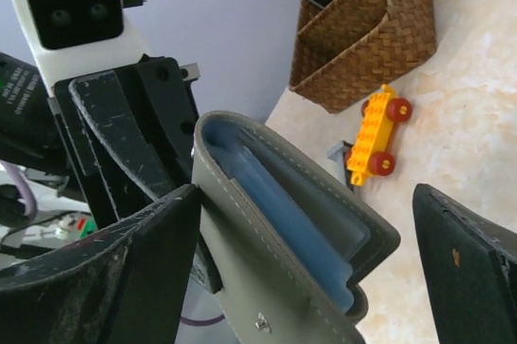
1. Work out how far the gripper fingertips are from the brown woven tray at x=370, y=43. Measure in cm. Format: JSON
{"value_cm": 33.8}
2. How far must the fingertips go to be at the card holder at x=296, y=251 (cm)? Format: JSON
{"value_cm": 3.4}
